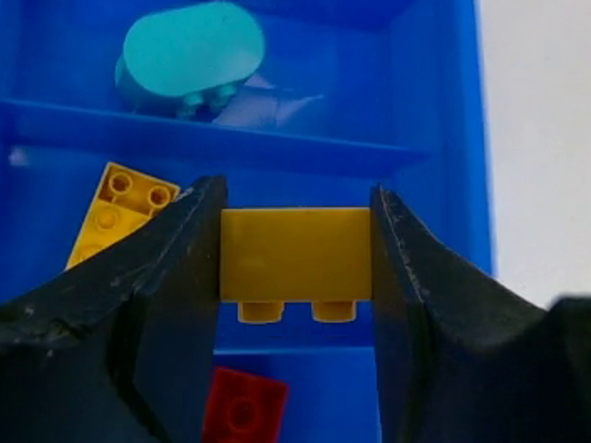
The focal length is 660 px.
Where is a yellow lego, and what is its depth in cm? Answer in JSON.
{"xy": [283, 254], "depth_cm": 13.4}
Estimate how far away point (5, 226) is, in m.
0.264
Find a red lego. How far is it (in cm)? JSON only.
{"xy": [246, 405], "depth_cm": 26.3}
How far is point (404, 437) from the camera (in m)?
0.088
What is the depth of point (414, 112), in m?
0.310
